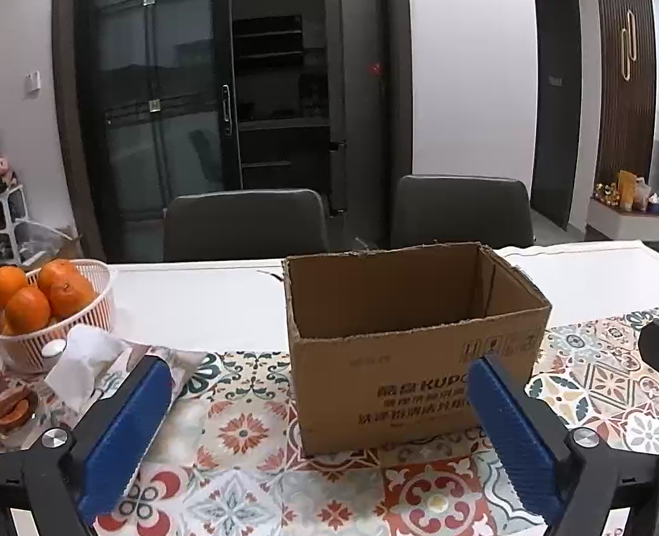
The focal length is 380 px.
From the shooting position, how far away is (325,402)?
0.308 m

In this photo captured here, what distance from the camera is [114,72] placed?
1.350m

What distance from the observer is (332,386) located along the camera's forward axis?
11.79 inches

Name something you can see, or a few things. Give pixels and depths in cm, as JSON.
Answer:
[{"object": "cardboard box", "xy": [417, 346], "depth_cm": 29.3}, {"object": "patterned table runner", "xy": [262, 483], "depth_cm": 31.5}, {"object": "tissue", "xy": [82, 365], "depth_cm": 30.9}]

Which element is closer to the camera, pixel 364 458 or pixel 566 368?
pixel 364 458

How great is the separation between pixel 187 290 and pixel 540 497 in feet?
2.169

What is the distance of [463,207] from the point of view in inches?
35.93

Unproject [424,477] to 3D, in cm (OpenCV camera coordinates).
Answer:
(9.0, 19.9, 31.5)

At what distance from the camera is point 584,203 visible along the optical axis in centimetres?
249.0

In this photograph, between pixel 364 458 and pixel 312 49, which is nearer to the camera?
pixel 364 458

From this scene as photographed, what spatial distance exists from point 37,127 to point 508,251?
1937 mm

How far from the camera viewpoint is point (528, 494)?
0.069 meters

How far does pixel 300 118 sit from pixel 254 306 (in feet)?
9.828

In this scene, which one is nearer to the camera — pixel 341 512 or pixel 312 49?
pixel 341 512

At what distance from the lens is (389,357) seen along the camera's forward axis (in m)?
0.294

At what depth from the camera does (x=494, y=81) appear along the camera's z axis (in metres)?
1.352

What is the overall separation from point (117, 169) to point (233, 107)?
64.0 cm

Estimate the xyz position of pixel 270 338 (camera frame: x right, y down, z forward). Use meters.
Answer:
(-0.082, 0.099, 0.528)
